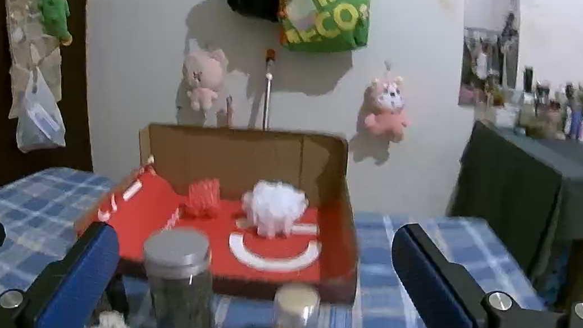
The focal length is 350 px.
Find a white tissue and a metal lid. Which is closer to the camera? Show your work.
White tissue: pixel (273, 205), depth ≈ 51.0 cm
Metal lid: pixel (173, 253), depth ≈ 26.1 cm
Comparison: 26.1 < 51.0
Answer: metal lid
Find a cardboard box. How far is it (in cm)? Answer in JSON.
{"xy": [145, 205], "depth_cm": 55.5}
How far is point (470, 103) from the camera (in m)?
1.269
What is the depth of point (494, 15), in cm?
115.7
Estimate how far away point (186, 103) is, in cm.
154.8
